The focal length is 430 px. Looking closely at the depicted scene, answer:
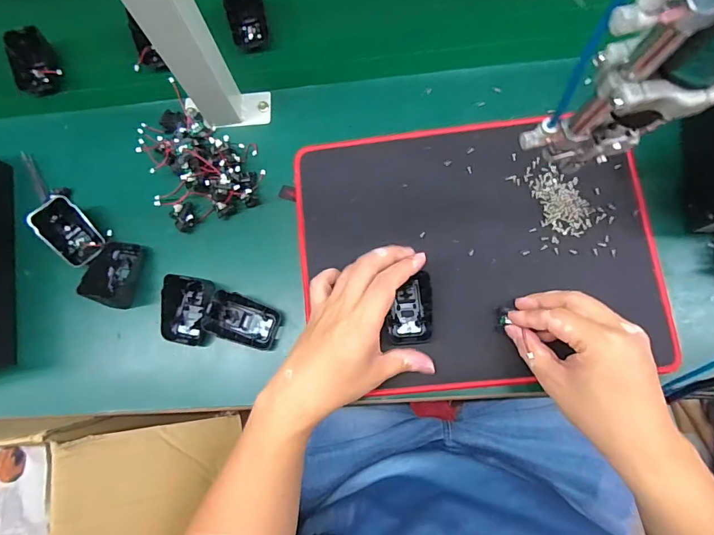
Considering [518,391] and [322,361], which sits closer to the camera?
[322,361]

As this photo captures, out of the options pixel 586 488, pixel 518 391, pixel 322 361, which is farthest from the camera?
pixel 586 488

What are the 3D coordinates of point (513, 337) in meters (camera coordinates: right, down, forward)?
(0.145, 0.065, 0.401)

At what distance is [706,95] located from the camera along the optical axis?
20.2 centimetres

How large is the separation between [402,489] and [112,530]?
0.273 metres

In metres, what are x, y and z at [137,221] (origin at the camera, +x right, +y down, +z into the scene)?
(-0.239, -0.050, 0.452)

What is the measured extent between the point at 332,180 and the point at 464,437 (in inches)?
14.41

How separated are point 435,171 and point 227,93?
229 mm

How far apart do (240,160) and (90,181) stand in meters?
0.176

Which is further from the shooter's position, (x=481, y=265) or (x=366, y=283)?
(x=481, y=265)

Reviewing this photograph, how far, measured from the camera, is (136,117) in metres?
0.487

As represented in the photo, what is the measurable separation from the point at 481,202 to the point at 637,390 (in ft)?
0.712

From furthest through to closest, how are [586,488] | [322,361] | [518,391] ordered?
[586,488]
[518,391]
[322,361]

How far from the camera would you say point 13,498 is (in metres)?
0.548

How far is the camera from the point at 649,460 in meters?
0.314

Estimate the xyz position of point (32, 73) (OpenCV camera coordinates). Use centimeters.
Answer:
(-38.2, -22.9, 48.7)

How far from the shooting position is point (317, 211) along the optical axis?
1.470ft

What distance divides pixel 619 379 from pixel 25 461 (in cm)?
71.7

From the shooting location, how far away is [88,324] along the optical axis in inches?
17.35

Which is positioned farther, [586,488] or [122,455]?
[586,488]

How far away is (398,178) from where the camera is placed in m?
0.456

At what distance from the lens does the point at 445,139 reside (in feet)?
1.512

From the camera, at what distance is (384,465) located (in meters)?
0.482
